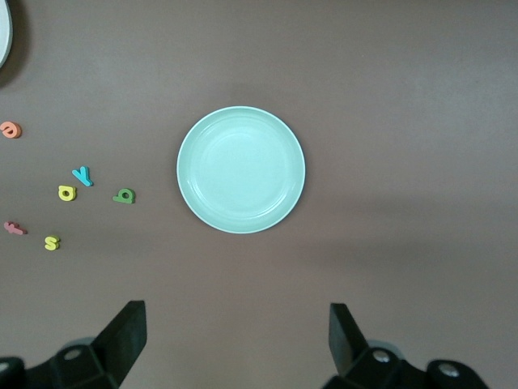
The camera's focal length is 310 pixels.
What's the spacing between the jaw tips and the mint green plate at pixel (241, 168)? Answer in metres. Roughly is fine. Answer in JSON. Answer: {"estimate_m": 0.36}
